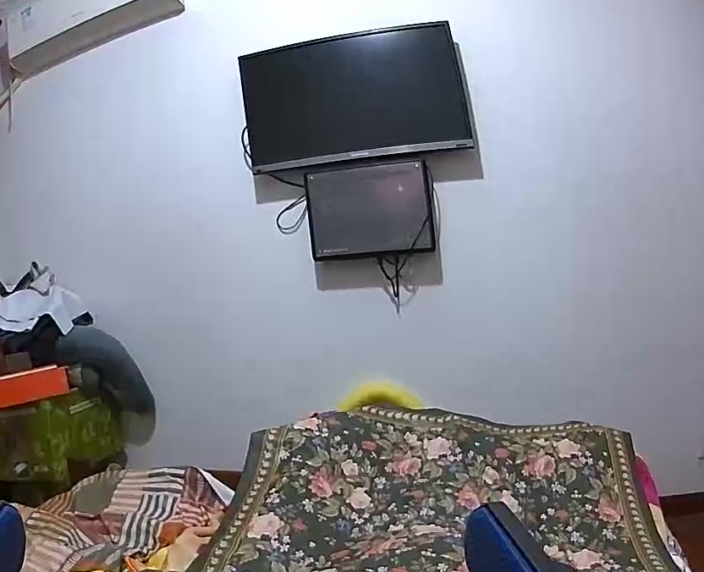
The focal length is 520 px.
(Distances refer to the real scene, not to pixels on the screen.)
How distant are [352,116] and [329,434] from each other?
108.3cm

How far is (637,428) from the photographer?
1597mm

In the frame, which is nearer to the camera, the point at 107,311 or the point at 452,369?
the point at 452,369

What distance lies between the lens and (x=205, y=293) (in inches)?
72.44

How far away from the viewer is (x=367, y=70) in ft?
5.37

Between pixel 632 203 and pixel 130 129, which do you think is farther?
pixel 130 129

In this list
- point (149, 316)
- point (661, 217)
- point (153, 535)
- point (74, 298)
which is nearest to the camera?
point (153, 535)

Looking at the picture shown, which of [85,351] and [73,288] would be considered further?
[73,288]

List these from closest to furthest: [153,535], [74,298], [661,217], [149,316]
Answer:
1. [153,535]
2. [661,217]
3. [74,298]
4. [149,316]

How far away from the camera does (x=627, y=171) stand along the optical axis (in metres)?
1.56

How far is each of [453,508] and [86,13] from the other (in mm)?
2135

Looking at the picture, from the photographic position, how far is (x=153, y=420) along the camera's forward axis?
190.5 centimetres

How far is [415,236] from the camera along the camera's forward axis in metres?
1.63

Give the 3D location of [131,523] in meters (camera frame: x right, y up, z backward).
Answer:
(-0.498, -0.547, -1.041)

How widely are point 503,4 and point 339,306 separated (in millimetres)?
1233

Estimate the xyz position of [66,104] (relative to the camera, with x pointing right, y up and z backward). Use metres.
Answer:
(-1.166, 0.828, -1.913)

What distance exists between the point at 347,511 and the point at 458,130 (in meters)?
1.22

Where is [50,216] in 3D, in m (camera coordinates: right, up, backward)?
(-1.250, 0.335, -1.941)

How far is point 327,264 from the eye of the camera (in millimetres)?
1759

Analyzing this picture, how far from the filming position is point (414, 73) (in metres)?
1.61

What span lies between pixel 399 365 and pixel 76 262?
52.80 inches

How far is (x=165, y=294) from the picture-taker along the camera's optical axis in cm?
186.6

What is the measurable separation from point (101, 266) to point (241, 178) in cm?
67.6
